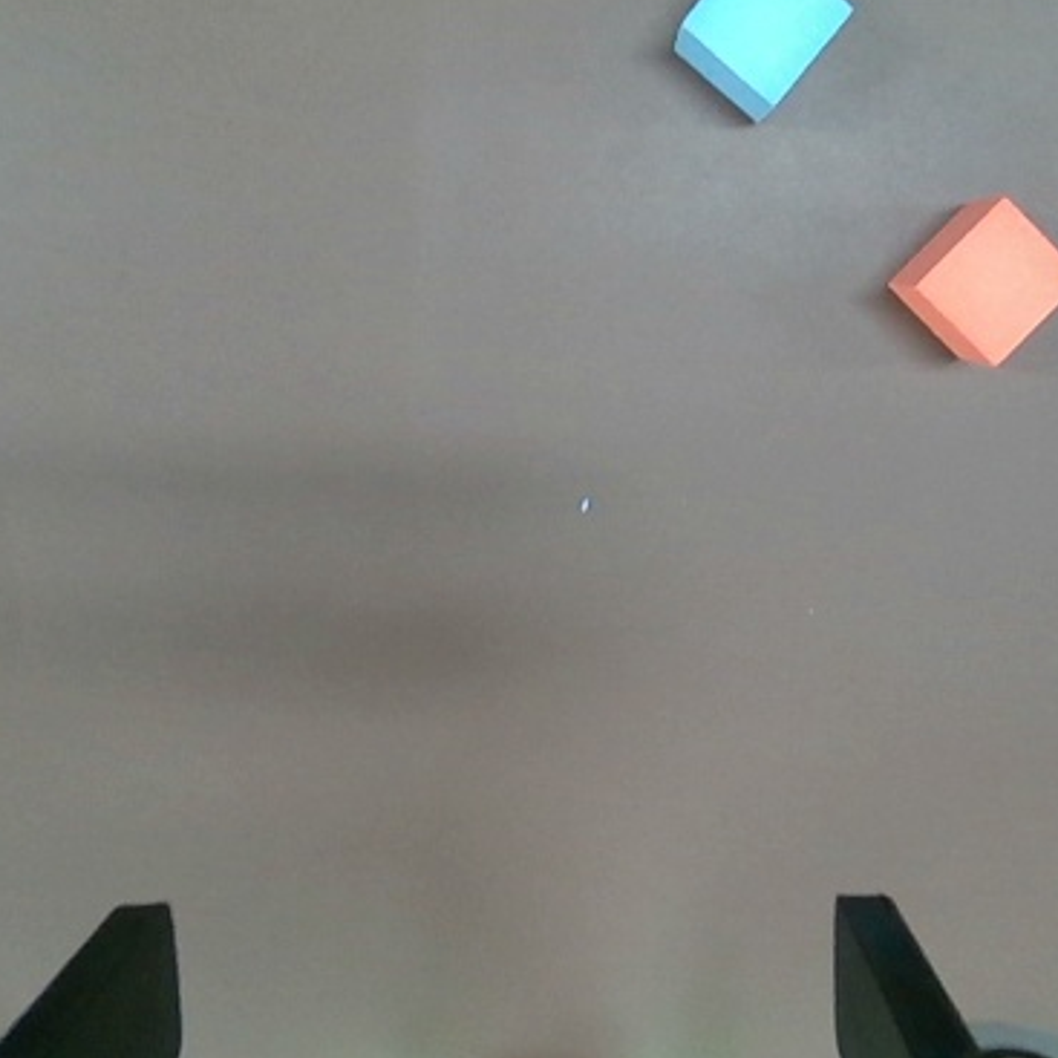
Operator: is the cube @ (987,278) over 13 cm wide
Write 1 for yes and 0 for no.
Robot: 0
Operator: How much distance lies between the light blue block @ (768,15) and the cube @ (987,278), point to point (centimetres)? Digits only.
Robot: 16.8
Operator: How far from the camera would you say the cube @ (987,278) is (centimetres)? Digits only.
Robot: 55.6
